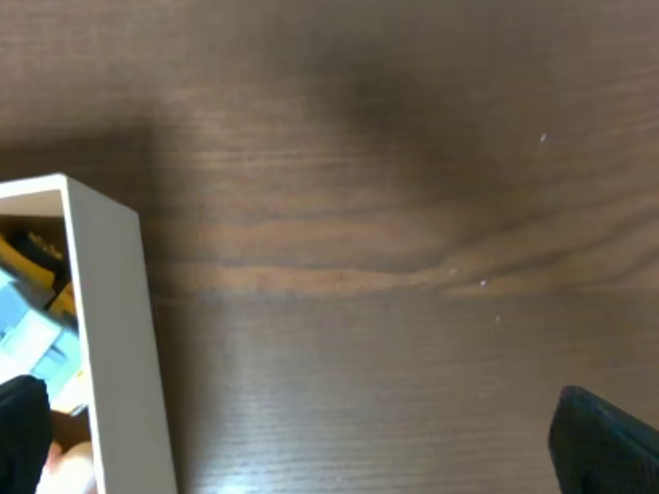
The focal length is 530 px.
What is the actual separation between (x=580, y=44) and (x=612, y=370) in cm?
19.2

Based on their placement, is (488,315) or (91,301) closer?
(91,301)

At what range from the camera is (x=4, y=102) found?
0.297 m

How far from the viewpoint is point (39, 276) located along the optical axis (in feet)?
0.753

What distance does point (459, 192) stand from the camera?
0.309 metres

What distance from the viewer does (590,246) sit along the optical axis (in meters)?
0.311

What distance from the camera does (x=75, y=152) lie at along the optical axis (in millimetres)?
297

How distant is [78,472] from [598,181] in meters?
0.320

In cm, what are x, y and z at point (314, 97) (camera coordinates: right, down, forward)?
(-1.0, -8.9, 30.9)

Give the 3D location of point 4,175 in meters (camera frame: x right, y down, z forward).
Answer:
(-0.191, -0.042, 0.293)

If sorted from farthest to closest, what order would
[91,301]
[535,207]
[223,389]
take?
[535,207]
[223,389]
[91,301]

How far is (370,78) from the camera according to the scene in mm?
312

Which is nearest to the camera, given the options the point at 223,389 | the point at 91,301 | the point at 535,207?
the point at 91,301

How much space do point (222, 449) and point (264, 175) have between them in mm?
156

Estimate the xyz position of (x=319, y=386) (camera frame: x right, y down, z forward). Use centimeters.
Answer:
(-0.6, 7.8, 29.4)

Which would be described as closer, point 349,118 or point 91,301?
point 91,301

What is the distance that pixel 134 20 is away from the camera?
1.005 ft

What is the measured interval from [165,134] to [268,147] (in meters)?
0.062

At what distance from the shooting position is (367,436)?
293mm

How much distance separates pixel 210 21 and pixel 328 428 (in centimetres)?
24.8

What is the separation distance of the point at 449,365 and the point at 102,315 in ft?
0.614

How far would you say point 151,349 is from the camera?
27.7 centimetres

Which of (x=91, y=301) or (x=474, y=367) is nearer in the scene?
(x=91, y=301)
